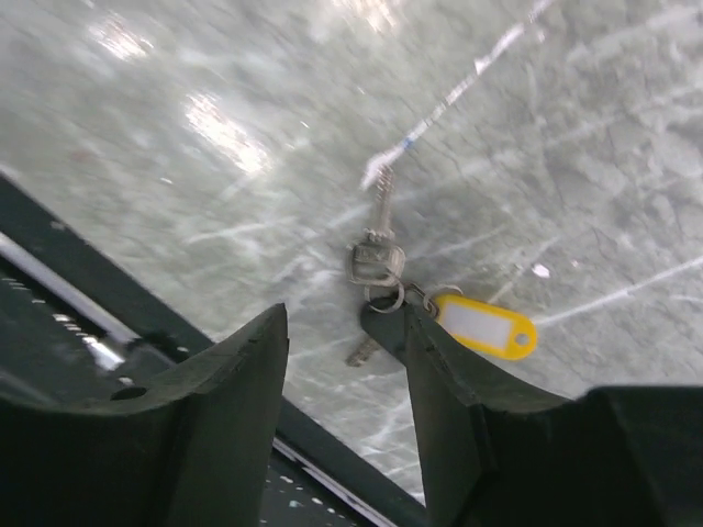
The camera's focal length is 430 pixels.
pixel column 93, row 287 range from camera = 20.4 centimetres
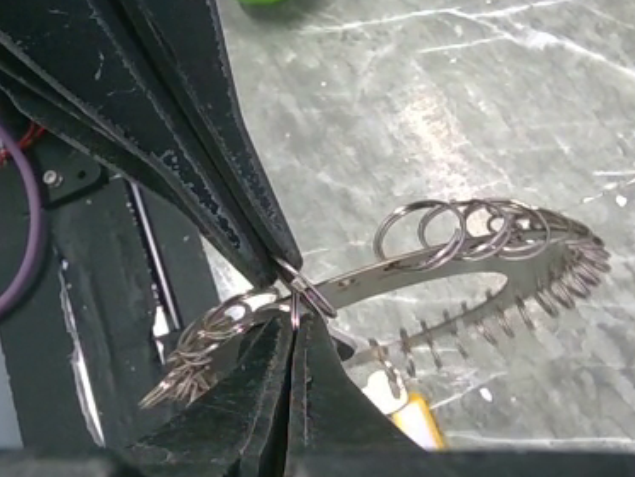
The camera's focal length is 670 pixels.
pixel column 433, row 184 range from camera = 43.2 centimetres
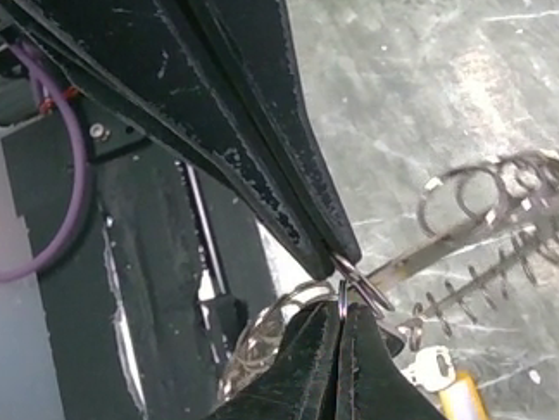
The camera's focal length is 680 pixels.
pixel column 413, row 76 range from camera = 44.6 centimetres
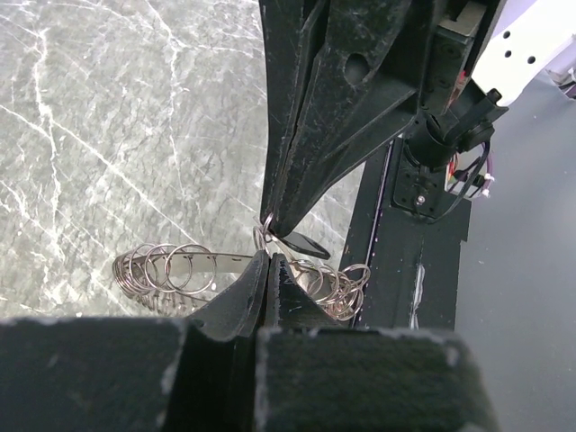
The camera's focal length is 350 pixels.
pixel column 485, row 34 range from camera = 11.2 centimetres
